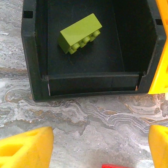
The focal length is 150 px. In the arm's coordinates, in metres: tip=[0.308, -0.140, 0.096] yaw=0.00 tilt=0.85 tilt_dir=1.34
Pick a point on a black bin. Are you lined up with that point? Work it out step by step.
Black bin: pixel (35, 62)
Going straight down, the gripper lands at: (82, 135)
Offset right in the image ≈ -0.048 m
Offset up in the image ≈ 0.052 m
Image right, in the arm's axes = (cos(yaw), sin(yaw)) = (cos(0.00), sin(0.00)) = (1.000, 0.000)
Image up, in the arm's axes = (-sin(yaw), cos(yaw)) = (0.000, 1.000)
Move = offset right × image right + offset up × image up = -0.048 × (1.000, 0.000) + 0.052 × (0.000, 1.000) = (-0.048, 0.052) m
Target = tip + move = (0.308, -0.140) + (-0.048, 0.052) = (0.260, -0.088) m
Distance to move = √((-0.048)² + 0.052²) = 0.071 m
Lined up (within 0.02 m)? 0.071 ≥ 0.02, so no
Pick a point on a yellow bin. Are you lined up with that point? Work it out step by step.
Yellow bin: pixel (164, 62)
Going straight down, the gripper lands at: (82, 135)
Offset right in the image ≈ 0.070 m
Offset up in the image ≈ 0.066 m
Image right, in the arm's axes = (cos(yaw), sin(yaw)) = (cos(0.00), sin(0.00)) = (1.000, 0.000)
Image up, in the arm's axes = (-sin(yaw), cos(yaw)) = (0.000, 1.000)
Move = offset right × image right + offset up × image up = 0.070 × (1.000, 0.000) + 0.066 × (0.000, 1.000) = (0.070, 0.066) m
Target = tip + move = (0.308, -0.140) + (0.070, 0.066) = (0.378, -0.074) m
Distance to move = √(0.070² + 0.066²) = 0.096 m
Lined up (within 0.02 m)? 0.096 ≥ 0.02, so no
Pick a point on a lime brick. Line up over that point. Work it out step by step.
Lime brick: pixel (80, 33)
Going straight down, the gripper lands at: (82, 135)
Offset right in the image ≈ -0.012 m
Offset up in the image ≈ 0.106 m
Image right, in the arm's axes = (cos(yaw), sin(yaw)) = (cos(0.00), sin(0.00)) = (1.000, 0.000)
Image up, in the arm's axes = (-sin(yaw), cos(yaw)) = (0.000, 1.000)
Move = offset right × image right + offset up × image up = -0.012 × (1.000, 0.000) + 0.106 × (0.000, 1.000) = (-0.012, 0.106) m
Target = tip + move = (0.308, -0.140) + (-0.012, 0.106) = (0.296, -0.034) m
Distance to move = √((-0.012)² + 0.106²) = 0.107 m
Already lined up (within 0.02 m)? 0.107 ≥ 0.02, so no
